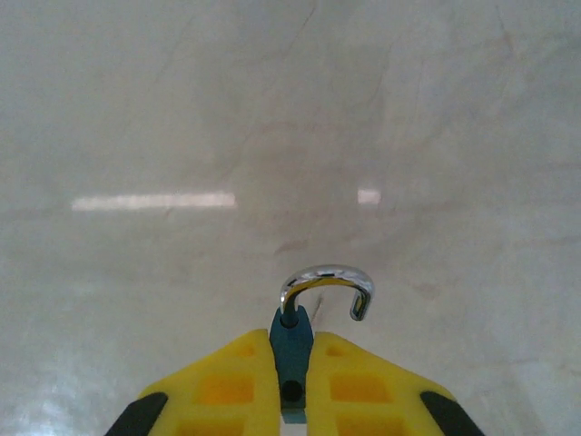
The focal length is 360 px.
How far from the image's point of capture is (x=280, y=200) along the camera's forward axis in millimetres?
101

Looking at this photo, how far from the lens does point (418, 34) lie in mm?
76

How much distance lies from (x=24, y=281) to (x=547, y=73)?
0.16m

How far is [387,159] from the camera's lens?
93 mm

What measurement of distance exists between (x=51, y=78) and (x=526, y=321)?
167 millimetres

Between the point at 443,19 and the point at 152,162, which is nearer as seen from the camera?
the point at 443,19

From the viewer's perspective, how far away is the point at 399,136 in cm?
8.9

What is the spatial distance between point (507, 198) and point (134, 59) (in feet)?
0.34

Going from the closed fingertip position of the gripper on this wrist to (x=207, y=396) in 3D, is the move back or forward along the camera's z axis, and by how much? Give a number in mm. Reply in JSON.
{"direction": "back", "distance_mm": 21}

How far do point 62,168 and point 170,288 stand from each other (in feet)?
0.17

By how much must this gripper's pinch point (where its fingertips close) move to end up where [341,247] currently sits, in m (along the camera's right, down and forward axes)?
(0.016, -0.026, 0.018)

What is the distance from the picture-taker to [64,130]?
89 millimetres

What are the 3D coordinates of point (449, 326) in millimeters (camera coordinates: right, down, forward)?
(61, 40, 133)

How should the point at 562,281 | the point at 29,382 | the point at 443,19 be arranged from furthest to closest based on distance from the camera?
the point at 29,382 > the point at 562,281 > the point at 443,19

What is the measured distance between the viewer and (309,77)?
0.08 m

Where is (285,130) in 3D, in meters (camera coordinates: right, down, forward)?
(0.000, -0.022, 0.089)

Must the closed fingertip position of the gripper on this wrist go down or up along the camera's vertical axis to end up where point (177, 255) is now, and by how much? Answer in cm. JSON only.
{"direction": "up", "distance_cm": 2.3}

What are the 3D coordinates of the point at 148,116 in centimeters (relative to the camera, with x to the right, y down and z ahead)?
(-3.4, -2.5, 8.7)

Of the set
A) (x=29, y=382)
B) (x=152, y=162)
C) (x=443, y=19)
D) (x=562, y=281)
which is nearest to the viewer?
(x=443, y=19)

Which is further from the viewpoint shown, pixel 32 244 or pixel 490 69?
pixel 32 244

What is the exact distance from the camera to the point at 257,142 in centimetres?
9.1

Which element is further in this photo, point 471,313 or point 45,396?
point 45,396

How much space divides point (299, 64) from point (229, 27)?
0.02m

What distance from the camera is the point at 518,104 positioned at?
84mm

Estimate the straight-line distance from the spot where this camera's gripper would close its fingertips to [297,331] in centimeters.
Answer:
0.7

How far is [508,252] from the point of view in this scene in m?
0.11
